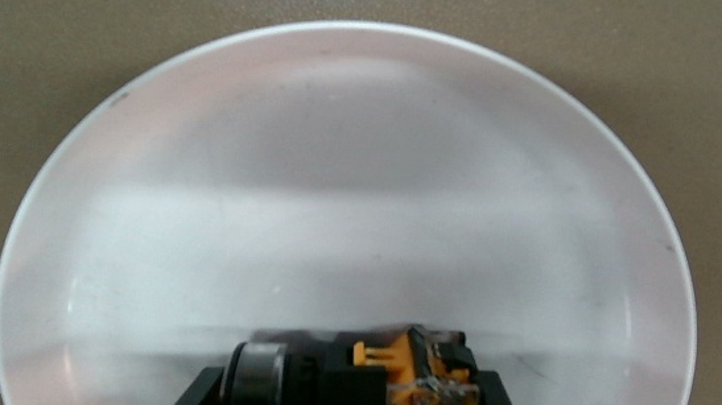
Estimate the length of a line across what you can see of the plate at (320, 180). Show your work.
True size: about 16.8 cm
Edge pixels: (7, 241), (682, 246)
Size in pixels = sqrt((682 - 7)^2 + (246 - 241)^2) = 675 px
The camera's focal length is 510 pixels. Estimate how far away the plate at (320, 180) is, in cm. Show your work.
Distance from the camera = focal length * true size / size in pixels = 510 * 16.8 / 675 = 12.7 cm
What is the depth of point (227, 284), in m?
0.15
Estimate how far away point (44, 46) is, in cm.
13.2
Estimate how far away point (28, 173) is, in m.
0.14
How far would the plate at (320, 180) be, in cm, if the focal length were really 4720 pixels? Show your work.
Distance from the camera = focal length * true size / size in pixels = 4720 * 16.8 / 675 = 117.5 cm
